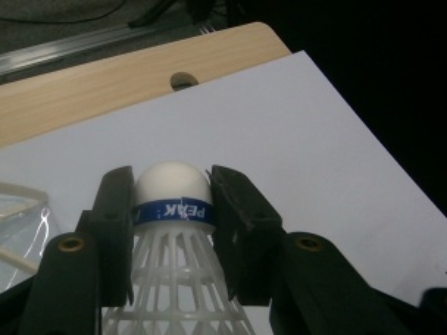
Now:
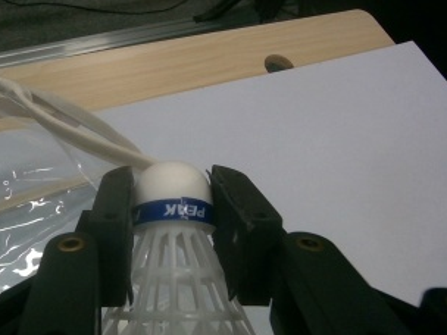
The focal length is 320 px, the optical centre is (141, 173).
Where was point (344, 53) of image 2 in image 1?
[246, 65]
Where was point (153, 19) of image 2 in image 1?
[88, 28]
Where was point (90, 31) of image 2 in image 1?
[23, 44]
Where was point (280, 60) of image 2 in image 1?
[186, 77]
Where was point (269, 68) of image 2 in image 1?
[175, 86]
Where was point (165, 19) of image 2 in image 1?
[100, 27]
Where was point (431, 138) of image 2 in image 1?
[321, 141]
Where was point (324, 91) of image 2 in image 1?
[224, 106]
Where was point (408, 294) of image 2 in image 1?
hidden
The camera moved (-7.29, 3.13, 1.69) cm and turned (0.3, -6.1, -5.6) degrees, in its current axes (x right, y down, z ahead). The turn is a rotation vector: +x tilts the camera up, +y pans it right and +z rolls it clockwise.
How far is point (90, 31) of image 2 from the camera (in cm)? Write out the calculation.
In image 1: (23, 44)
Lens distortion: small
Corrected for the turn = (23, 44) rotated by (-0.3, 6.1, 5.6) degrees = (73, 41)
Shift in x = 73 - 90 = -17 px
Pixels from centre = 73 - 141 = -68 px
Depth = (focal length * move right - pixels from centre * move ahead) / shift = (320 * (-7.29) - (-68) * 1.69) / (-17) = (-2332.8 - (-114.92)) / (-17) = -2217.88 / (-17) = 130.5 cm
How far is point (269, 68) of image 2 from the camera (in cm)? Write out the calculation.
In image 1: (175, 86)
Lens distortion: small
Corrected for the turn = (175, 86) rotated by (-0.3, 6.1, 5.6) degrees = (218, 92)
Shift in x = 218 - 269 = -51 px
Pixels from centre = 218 - 141 = 77 px
Depth = (focal length * move right - pixels from centre * move ahead) / shift = (320 * (-7.29) - 77 * 1.69) / (-51) = (-2332.8 - 130.13) / (-51) = -2462.93 / (-51) = 48.3 cm
